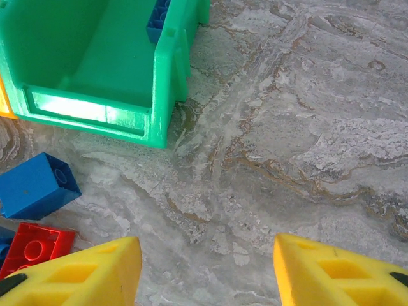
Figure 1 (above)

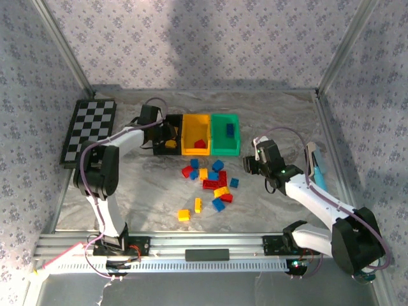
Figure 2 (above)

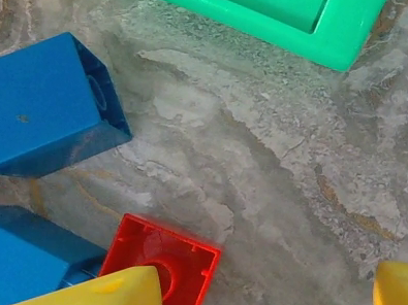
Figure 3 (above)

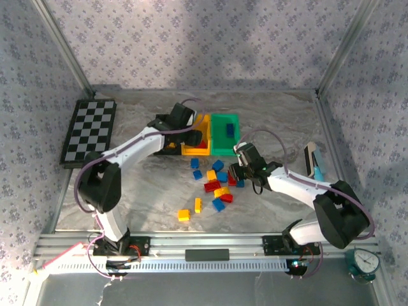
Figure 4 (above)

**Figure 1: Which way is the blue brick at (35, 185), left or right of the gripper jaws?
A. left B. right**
A.

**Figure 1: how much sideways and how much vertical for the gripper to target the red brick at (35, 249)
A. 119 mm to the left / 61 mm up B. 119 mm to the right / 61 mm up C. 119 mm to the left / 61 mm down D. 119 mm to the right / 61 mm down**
C.

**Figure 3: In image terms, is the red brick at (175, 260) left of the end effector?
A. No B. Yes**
B.

